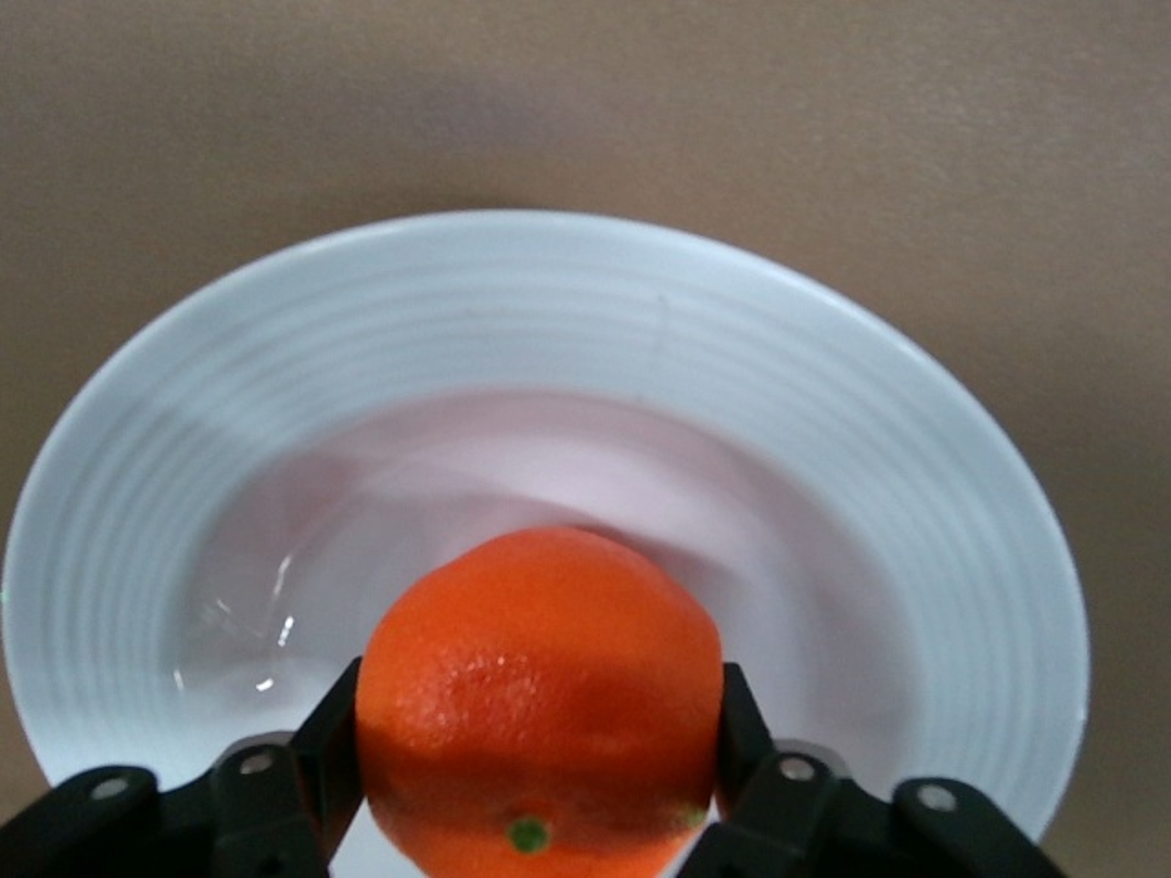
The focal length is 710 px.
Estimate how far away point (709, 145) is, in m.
0.128
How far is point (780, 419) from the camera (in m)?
0.133
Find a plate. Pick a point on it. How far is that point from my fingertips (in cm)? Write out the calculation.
Where the fingertips would meet: at (546, 714), depth ≈ 16.4 cm
Plate: at (879, 458), depth ≈ 13.2 cm
Ahead = object depth − fingertip depth = 13.2 − 16.4 = -3.2 cm
Right of the fingertips ≈ 6.4 cm
Down from the fingertips ≈ -6.0 cm
Straight-line distance = √(ahead² + right² + down²) = √((-3.2)² + 6.4² + (-6.0)²) = 9.3 cm
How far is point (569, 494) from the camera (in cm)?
14.9
